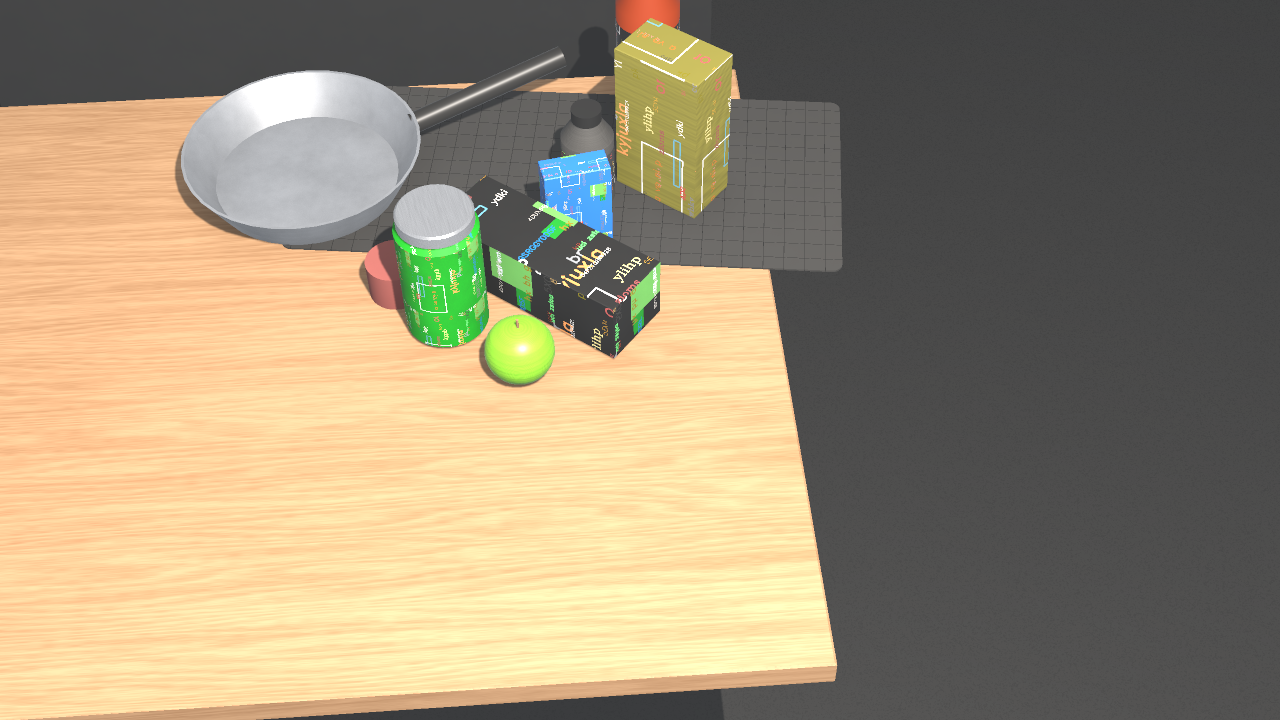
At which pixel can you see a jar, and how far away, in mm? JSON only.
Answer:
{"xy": [440, 265], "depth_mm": 1512}

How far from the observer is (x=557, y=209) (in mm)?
1644

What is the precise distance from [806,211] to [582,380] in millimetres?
313

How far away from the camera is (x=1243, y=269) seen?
2.791 meters

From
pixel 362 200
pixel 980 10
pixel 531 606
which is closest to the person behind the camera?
pixel 531 606

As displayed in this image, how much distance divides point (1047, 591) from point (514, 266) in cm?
112.4

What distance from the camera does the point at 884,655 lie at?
231.2cm

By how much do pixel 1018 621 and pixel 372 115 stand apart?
1.153 meters

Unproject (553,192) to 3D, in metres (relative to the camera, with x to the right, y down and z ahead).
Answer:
(-0.082, -0.160, 1.626)

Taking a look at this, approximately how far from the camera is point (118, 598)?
141.7 centimetres

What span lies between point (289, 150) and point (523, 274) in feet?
1.140

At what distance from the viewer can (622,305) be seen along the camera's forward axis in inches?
61.00

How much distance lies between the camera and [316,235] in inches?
65.67

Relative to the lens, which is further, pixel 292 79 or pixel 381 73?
pixel 381 73

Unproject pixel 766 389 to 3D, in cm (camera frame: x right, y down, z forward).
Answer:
(11.6, 2.7, 156.4)

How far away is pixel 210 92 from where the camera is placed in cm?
225.0

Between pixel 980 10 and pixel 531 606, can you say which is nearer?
pixel 531 606

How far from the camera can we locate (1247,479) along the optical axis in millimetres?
2506
